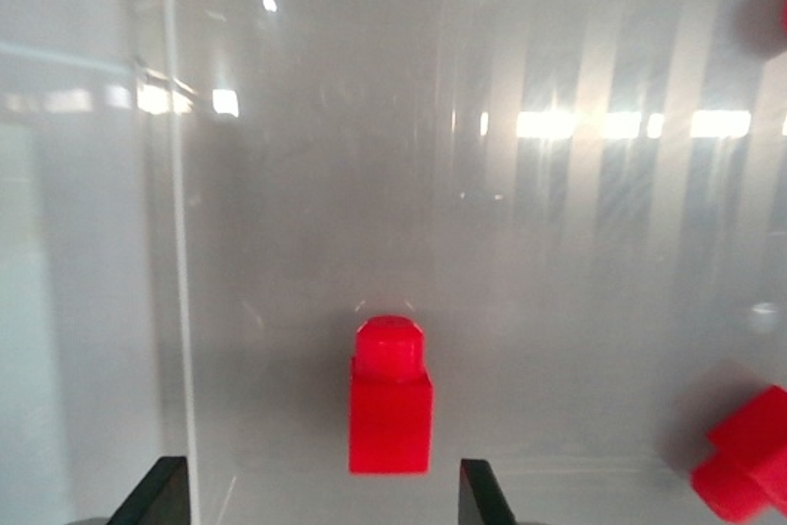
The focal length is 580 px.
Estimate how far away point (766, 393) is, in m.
0.255
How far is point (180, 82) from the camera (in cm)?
22.4
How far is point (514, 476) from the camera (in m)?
0.268
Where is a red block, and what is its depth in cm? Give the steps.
Position in the image: (392, 390)
Edges: (389, 472), (393, 315)
Apparent size = √((393 − 389)² + (472 − 315)²) = 157 px
Physical size ≈ 6.1 cm
Distance from the camera = focal length × physical size / apparent size = 580 × 6.1 / 157 = 22.5 cm
